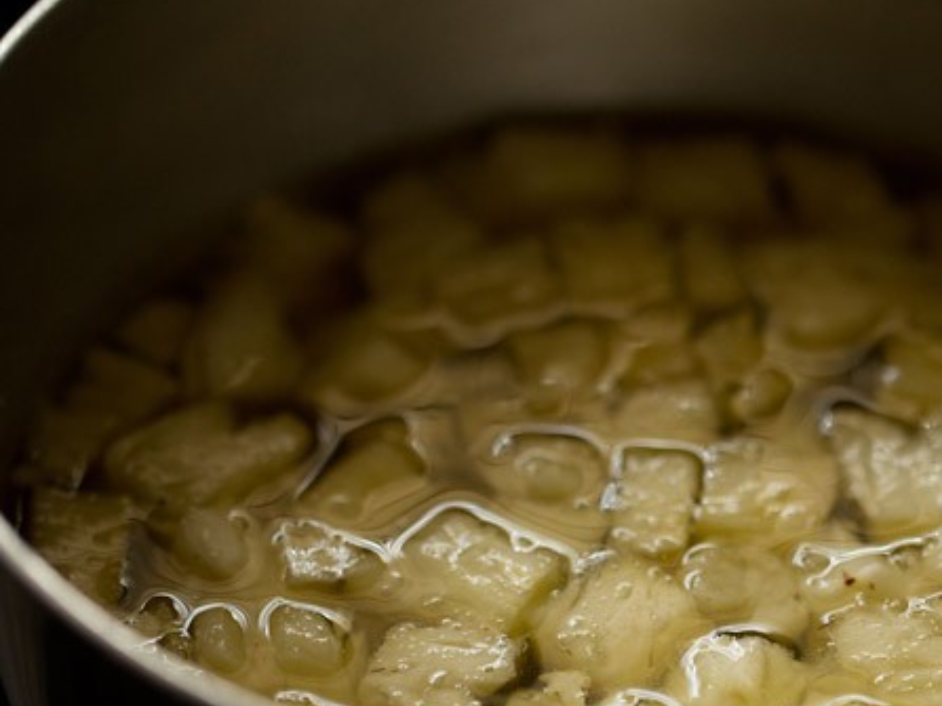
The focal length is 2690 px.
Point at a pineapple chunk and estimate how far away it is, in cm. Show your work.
Location: (205, 456)
Opposite edges: (106, 468), (310, 441)
Size in the image = √((310 − 106)² + (468 − 441)²) = 206 px
Real size ≈ 3.2 cm
Depth = focal length × real size ÷ size in the image = 2690 × 3.2 ÷ 206 = 41.8 cm
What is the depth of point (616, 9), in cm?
46.4
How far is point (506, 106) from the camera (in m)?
0.473
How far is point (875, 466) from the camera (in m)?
0.420
